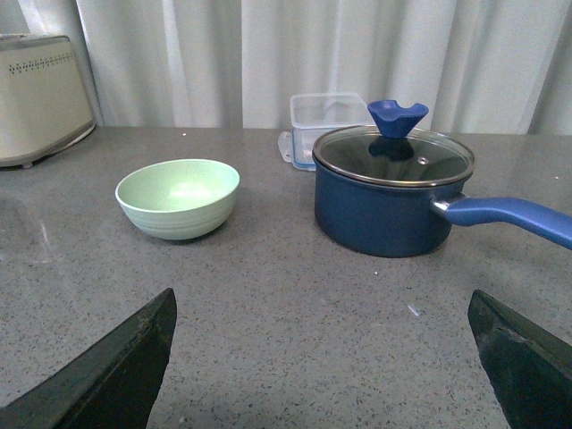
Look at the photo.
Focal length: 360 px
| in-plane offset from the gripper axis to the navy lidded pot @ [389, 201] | right: 8.5 cm, down: 8.0 cm |
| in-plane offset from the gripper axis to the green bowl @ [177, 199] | left: 14.6 cm, down: 13.3 cm |
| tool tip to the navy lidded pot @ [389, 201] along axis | 21.5 cm |
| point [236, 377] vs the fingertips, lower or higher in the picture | lower |
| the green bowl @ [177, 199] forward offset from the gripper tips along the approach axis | 32.2 cm |
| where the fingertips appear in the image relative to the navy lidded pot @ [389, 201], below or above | below |
